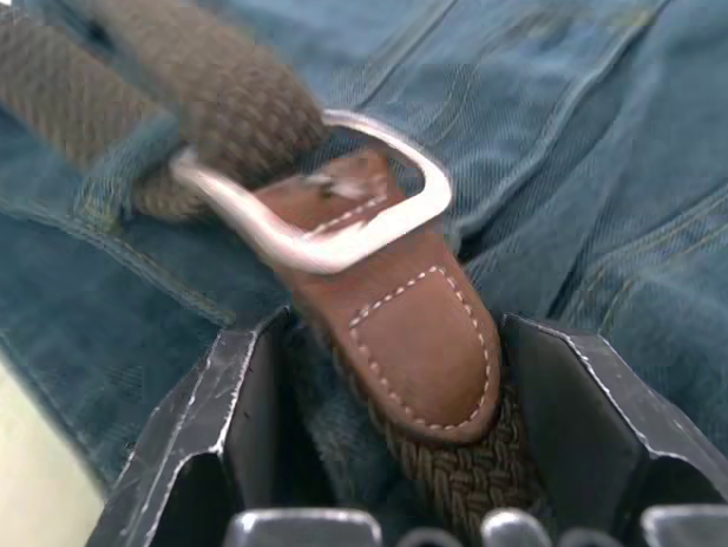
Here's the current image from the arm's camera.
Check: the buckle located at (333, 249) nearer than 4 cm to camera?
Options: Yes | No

No

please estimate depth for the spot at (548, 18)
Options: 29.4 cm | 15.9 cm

15.9 cm

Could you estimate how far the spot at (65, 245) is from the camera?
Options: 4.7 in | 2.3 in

4.7 in

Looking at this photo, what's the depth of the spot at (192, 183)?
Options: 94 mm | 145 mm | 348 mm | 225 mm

94 mm

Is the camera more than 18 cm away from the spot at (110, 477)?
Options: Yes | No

No

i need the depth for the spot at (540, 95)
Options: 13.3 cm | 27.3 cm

13.3 cm

